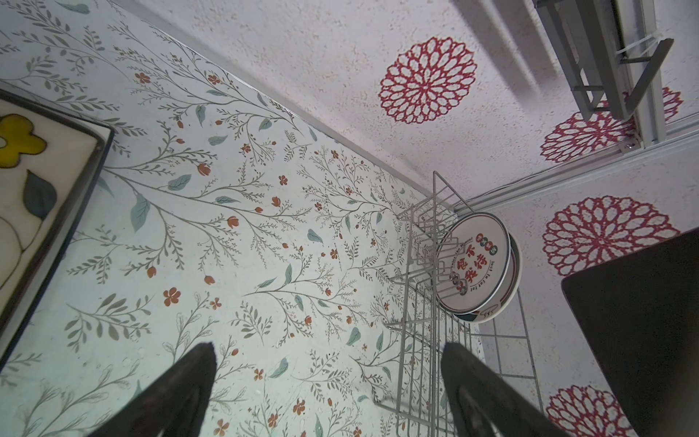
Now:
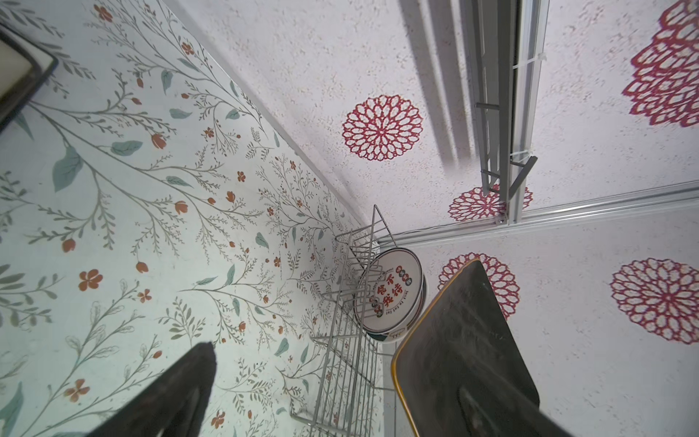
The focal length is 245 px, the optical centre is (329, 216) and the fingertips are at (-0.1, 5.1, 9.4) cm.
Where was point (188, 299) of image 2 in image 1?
[253, 301]
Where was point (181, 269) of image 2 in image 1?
[242, 276]
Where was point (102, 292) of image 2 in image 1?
[182, 305]
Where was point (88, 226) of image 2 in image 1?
[162, 254]
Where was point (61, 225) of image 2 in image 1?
[143, 257]
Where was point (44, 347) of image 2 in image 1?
[149, 353]
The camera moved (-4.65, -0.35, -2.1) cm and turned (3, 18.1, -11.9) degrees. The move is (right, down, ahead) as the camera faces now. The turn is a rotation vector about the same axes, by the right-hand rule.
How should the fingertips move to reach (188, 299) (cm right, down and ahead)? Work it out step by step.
Match in image 1: (253, 301)
Lens distortion: small
Without the rotation = (253, 301) rotated by (-3, -18.1, 11.9) degrees = (131, 303)
Shift in x = 131 − 188 = -57 px
Pixels from centre = 131 − 329 = -198 px
Depth = (focal length × move right − pixels from centre × move ahead) ÷ shift = (245 × (-4.65) − (-198) × (-2.1)) ÷ (-57) = (-1139.25 − 415.8) ÷ (-57) = -1555.05 ÷ (-57) = 27.3 cm
Right of the camera ≈ -15.5 cm
Down from the camera ≈ 8.6 cm
From the fingertips = (right, down, depth) − fingertips = (-15.5, 8.6, 27.3) − (-0.1, 5.1, 9.4) = (-15.4, 3.5, 17.9) cm
Would the fingertips close on that exact spot? no
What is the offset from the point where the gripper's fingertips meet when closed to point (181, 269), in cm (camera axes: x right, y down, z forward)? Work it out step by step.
Match in image 1: (242, 276)
Lens distortion: small
Without the rotation = (242, 276) rotated by (-3, -18.1, 11.9) degrees = (123, 271)
Shift in x = 123 − 181 = -58 px
Pixels from centre = 123 − 329 = -206 px
Depth = (focal length × move right − pixels from centre × move ahead) ÷ shift = (245 × (-4.65) − (-206) × (-2.1)) ÷ (-58) = (-1139.25 − 432.6) ÷ (-58) = -1571.85 ÷ (-58) = 27.1 cm
Right of the camera ≈ -16.3 cm
Down from the camera ≈ 5.4 cm
From the fingertips = (right, down, depth) − fingertips = (-16.3, 5.4, 27.1) − (-0.1, 5.1, 9.4) = (-16.2, 0.3, 17.7) cm
Would the fingertips close on that exact spot? no
